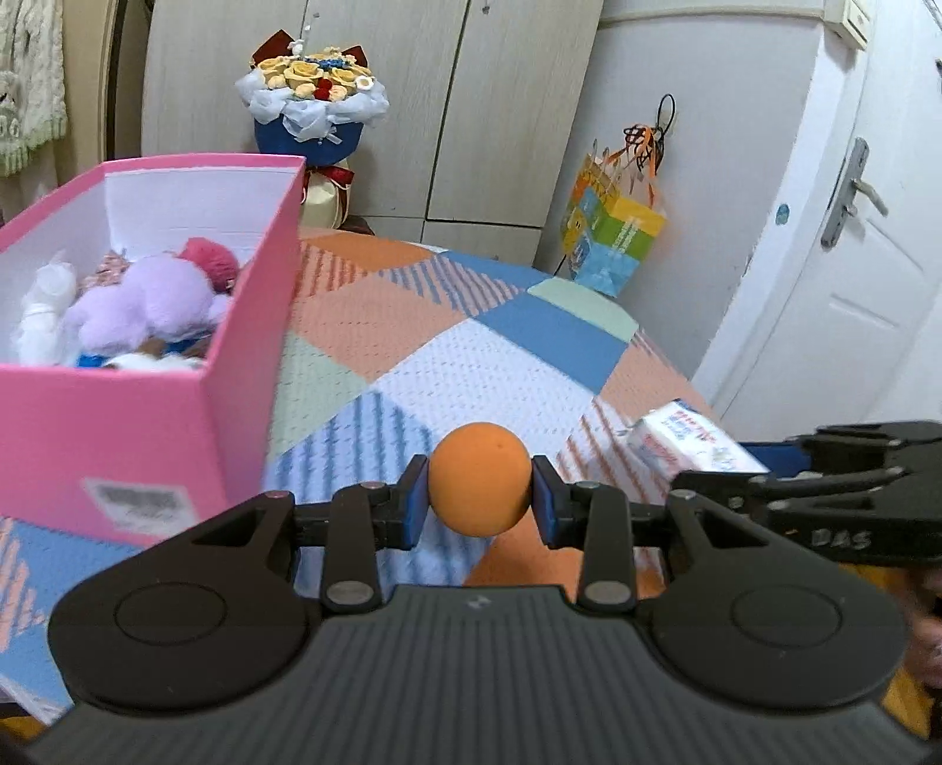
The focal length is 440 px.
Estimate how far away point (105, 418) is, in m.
0.101
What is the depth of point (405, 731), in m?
0.035
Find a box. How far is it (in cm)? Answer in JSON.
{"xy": [132, 458], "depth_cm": 11.3}
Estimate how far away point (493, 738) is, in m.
0.034
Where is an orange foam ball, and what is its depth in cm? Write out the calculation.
Position in the image: (478, 471)
Edges: (477, 536), (482, 422)
Span in pixels = √((482 - 477)² + (536 - 422)²) = 114 px
Actual span ≈ 3.8 cm
Distance = focal length × actual span / span in pixels = 440 × 3.8 / 114 = 14.7 cm
